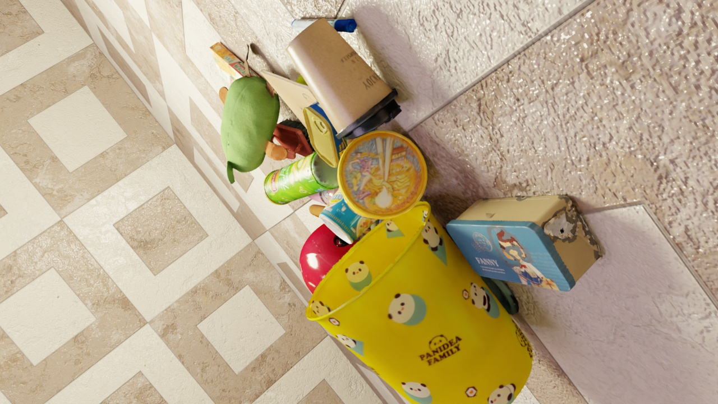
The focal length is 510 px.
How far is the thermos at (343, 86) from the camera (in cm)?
62.5
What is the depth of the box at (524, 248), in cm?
58.5
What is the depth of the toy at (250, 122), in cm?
95.9
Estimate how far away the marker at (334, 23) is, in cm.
66.3
